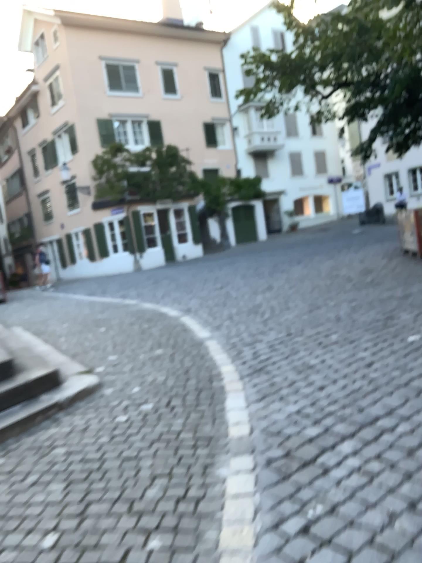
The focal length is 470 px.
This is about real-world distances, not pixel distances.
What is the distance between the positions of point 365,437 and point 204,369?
77.1 inches

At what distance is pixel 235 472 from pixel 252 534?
1.69 ft

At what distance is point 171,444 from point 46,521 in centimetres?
86

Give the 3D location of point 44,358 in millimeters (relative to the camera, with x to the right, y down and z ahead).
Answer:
(-1567, 784, 4473)

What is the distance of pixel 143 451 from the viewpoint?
9.34 ft

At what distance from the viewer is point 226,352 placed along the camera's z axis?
4.89 meters

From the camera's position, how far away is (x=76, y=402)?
12.4 ft

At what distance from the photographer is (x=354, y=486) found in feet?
7.25

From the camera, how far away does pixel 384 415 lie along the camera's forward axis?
2871 mm

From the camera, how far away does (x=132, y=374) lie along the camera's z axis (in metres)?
4.40

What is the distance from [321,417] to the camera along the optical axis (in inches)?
118

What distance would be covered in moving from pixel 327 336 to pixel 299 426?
2.07 m

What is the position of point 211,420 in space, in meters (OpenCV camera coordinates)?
(0.01, 0.98, 3.21)

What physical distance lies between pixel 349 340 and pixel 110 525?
121 inches

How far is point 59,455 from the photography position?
290 centimetres

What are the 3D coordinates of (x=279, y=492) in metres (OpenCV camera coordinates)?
(0.33, 1.03, 2.25)

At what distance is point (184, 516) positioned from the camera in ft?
7.07
